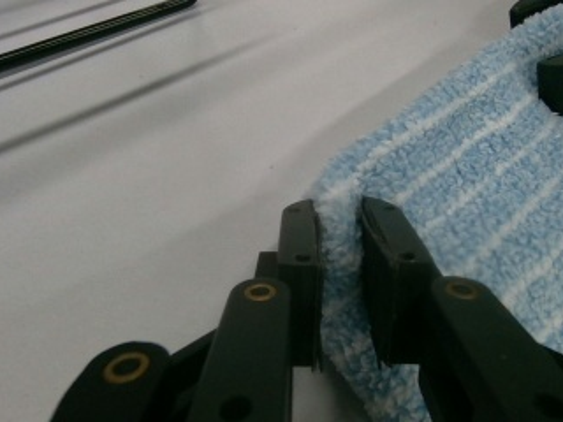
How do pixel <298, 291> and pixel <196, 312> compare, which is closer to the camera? pixel <298, 291>
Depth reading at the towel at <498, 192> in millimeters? 97 millimeters
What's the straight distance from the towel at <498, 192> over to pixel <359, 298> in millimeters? 48 millimeters
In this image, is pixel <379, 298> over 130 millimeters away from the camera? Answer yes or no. no
